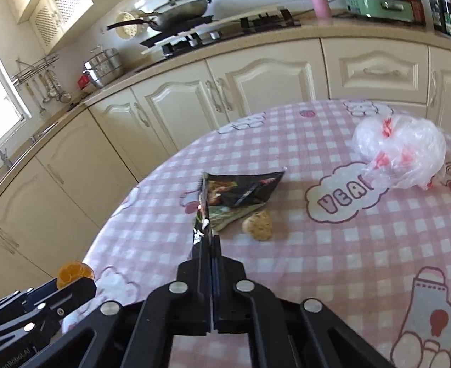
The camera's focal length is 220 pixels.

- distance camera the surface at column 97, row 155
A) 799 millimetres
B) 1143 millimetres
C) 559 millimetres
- B) 1143 millimetres
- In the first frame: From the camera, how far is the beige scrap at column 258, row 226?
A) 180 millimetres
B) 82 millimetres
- A) 180 millimetres
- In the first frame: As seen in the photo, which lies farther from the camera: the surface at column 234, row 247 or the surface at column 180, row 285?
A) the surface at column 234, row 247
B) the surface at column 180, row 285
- A) the surface at column 234, row 247
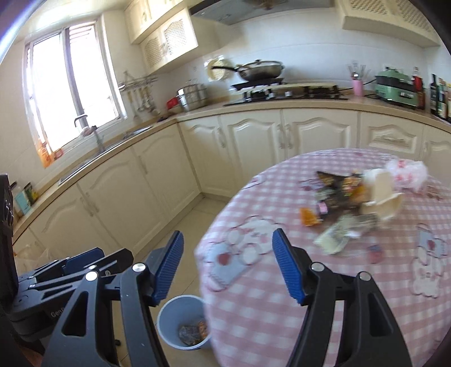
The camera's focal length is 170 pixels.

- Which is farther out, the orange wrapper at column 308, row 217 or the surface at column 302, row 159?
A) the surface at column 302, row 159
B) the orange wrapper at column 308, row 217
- A) the surface at column 302, row 159
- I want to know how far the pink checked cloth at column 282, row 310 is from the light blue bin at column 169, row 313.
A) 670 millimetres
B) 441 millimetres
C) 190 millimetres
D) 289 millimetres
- A) 670 millimetres
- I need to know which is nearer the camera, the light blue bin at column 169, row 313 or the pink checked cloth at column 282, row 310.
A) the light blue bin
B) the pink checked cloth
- B) the pink checked cloth
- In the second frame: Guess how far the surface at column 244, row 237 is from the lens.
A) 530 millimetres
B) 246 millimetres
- B) 246 millimetres
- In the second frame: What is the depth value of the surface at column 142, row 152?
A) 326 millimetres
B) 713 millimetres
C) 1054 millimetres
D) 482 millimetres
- C) 1054 millimetres
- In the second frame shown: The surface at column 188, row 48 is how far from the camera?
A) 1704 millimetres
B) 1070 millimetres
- B) 1070 millimetres
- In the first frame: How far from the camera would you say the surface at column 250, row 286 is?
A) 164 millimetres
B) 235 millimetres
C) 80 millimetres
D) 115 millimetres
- C) 80 millimetres
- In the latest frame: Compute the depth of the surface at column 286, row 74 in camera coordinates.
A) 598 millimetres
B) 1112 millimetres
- B) 1112 millimetres
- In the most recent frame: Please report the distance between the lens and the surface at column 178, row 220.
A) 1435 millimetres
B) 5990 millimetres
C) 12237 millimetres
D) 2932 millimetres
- A) 1435 millimetres
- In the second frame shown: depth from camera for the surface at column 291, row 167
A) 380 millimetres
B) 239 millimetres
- A) 380 millimetres
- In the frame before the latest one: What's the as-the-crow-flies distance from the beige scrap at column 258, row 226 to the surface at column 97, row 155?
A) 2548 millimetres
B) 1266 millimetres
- B) 1266 millimetres
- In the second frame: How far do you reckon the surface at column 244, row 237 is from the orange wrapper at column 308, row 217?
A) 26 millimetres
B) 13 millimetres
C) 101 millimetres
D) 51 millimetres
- C) 101 millimetres
